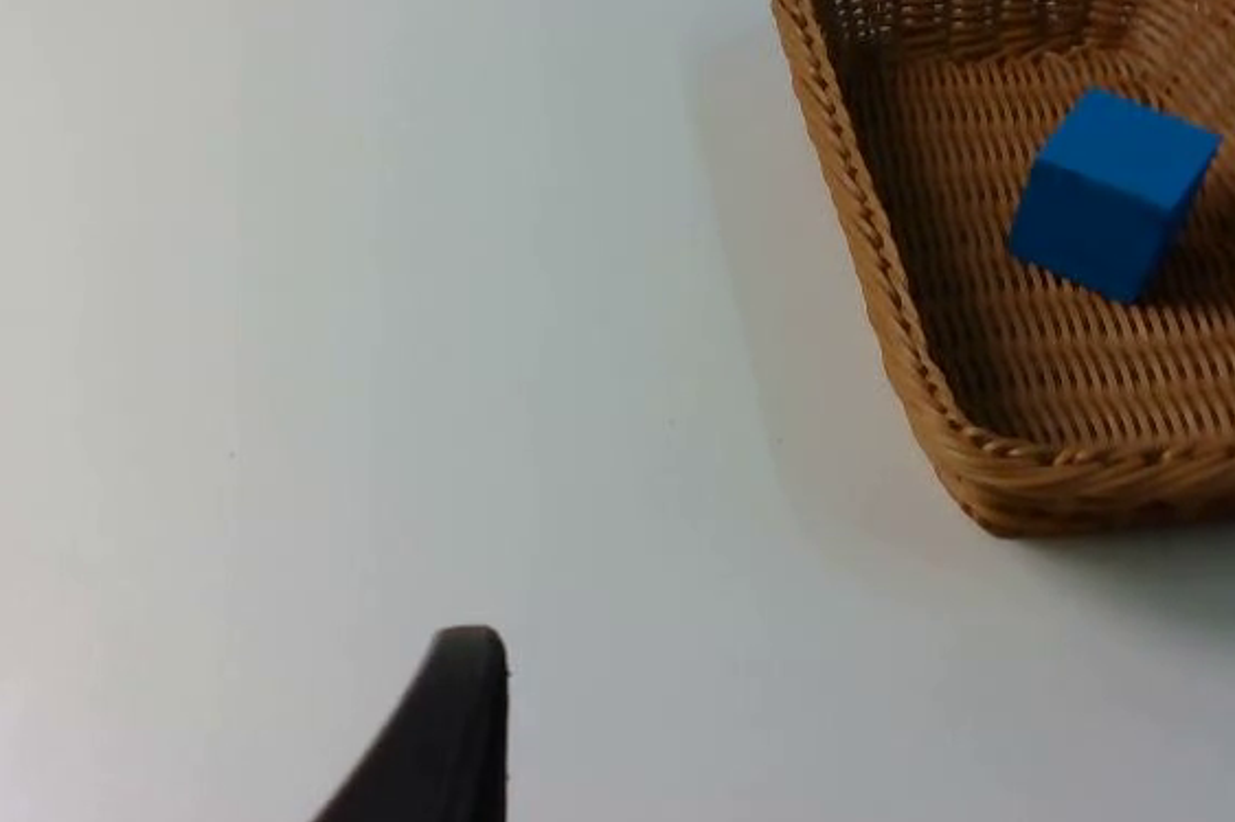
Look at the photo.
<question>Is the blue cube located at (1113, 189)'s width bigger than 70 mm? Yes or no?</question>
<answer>No</answer>
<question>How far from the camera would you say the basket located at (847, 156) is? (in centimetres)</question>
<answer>51.6 cm, roughly.</answer>
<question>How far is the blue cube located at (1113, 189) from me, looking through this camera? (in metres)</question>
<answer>0.493 m or so.</answer>
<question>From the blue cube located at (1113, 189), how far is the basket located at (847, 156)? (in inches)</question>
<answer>It's about 3.7 in.</answer>
